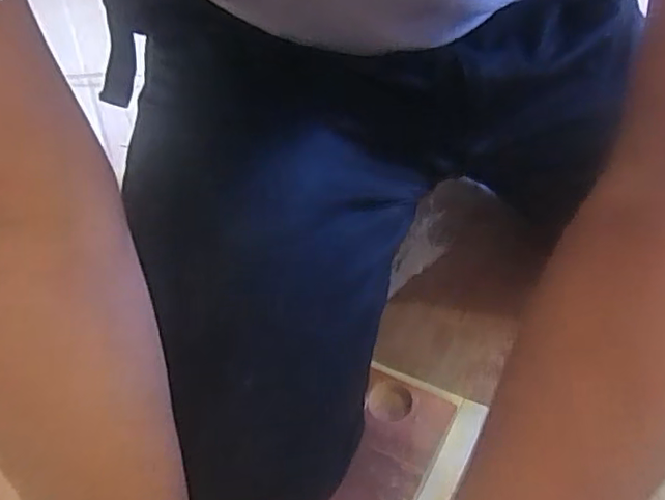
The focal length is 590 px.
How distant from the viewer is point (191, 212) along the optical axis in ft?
1.129

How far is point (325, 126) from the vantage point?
0.378m

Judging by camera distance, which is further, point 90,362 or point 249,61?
point 249,61

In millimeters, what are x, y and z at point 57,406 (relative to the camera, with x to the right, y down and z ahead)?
(-109, 63, 256)

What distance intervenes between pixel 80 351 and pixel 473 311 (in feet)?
1.259

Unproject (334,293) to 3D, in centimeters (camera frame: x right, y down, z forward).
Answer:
(0.3, 2.6, 37.0)

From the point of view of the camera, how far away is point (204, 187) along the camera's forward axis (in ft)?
1.147

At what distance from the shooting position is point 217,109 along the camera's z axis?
365 mm

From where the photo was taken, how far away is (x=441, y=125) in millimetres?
403

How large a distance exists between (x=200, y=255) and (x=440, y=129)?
18.5 centimetres

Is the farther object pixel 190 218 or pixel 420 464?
pixel 420 464

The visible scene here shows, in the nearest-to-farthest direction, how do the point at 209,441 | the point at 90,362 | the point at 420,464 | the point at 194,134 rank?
the point at 90,362 < the point at 209,441 < the point at 194,134 < the point at 420,464

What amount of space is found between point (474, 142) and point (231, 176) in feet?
0.574

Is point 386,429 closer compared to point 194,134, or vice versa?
point 194,134

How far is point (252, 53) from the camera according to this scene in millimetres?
371

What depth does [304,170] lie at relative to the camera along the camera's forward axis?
364 mm

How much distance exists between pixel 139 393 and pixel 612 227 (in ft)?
0.716

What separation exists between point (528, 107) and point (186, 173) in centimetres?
23.7

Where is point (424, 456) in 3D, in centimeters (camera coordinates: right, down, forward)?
(7.0, 15.3, 43.3)

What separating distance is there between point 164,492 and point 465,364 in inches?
11.48

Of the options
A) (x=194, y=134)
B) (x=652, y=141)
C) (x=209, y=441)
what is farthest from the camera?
(x=194, y=134)

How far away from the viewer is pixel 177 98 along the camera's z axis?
366mm

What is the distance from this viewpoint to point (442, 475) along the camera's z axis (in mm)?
456
